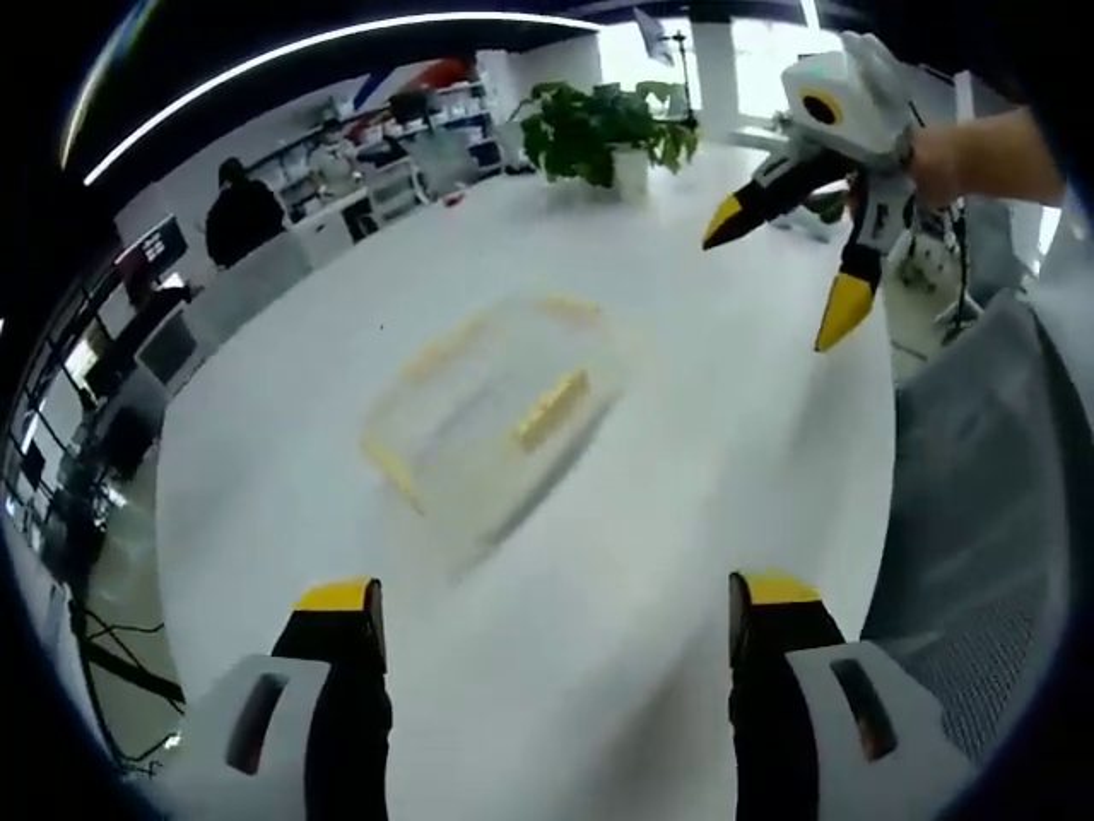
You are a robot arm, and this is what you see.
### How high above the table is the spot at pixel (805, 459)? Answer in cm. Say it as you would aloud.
Zero centimetres.

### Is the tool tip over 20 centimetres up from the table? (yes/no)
No.

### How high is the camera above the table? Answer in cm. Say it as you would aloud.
Twenty-two centimetres.

